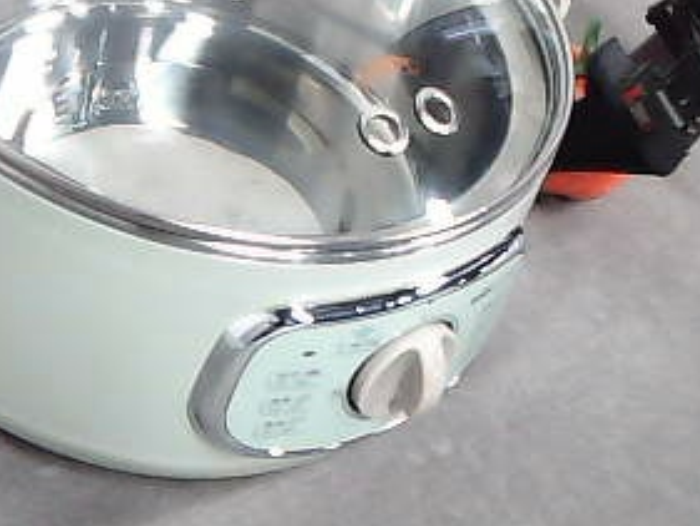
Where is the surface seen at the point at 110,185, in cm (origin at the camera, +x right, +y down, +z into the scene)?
(-10.0, -3.2, 47.1)

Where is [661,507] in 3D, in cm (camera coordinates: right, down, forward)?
(12.7, 10.0, 46.3)

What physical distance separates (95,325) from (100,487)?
0.313 feet

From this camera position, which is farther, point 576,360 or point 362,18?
point 576,360

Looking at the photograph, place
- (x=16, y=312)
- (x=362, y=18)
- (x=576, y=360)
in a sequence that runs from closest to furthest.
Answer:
1. (x=16, y=312)
2. (x=362, y=18)
3. (x=576, y=360)

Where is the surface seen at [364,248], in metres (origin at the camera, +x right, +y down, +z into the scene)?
(0.004, -0.004, 0.319)

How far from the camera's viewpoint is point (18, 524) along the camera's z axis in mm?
381

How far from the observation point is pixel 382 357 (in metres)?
0.342

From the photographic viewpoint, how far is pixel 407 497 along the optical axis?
43.1 cm

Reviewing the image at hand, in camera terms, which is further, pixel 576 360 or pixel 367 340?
pixel 576 360

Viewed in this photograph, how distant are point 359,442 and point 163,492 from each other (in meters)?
0.080

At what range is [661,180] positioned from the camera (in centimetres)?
60.1

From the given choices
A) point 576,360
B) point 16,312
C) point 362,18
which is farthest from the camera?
point 576,360

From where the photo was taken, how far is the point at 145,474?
38.5cm

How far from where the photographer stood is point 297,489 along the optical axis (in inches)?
16.51

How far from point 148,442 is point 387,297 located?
9.5 centimetres

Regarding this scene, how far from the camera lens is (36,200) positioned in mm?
301

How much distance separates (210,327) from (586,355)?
23.5 centimetres

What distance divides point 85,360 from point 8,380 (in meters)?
0.033

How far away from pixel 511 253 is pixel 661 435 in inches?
6.48

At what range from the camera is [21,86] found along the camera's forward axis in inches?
17.40

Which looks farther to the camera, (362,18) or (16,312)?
(362,18)

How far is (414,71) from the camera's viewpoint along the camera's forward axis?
44.8cm
